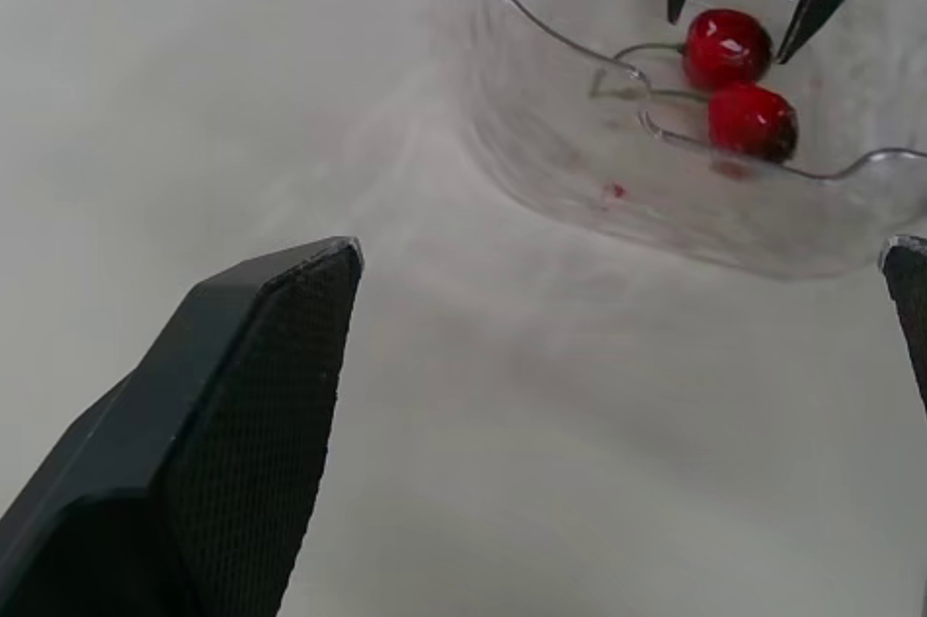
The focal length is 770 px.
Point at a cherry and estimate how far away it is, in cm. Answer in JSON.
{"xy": [728, 49], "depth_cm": 25.2}
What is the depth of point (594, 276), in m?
0.224
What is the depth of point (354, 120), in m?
0.233
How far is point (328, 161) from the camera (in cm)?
22.5
